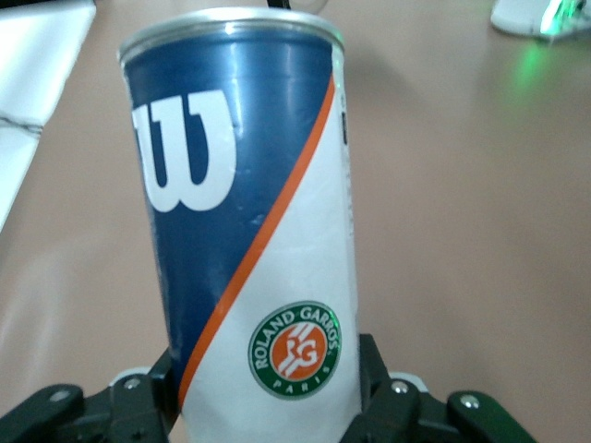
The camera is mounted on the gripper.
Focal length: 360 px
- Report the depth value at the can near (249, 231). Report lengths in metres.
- 0.099m.
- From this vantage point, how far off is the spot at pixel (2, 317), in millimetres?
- 429mm.
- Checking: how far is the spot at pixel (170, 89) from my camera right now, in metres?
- 0.095m.
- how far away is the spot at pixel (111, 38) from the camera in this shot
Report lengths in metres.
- 0.904m.
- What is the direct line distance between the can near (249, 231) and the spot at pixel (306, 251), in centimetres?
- 1.7cm.
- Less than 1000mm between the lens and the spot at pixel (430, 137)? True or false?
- True.
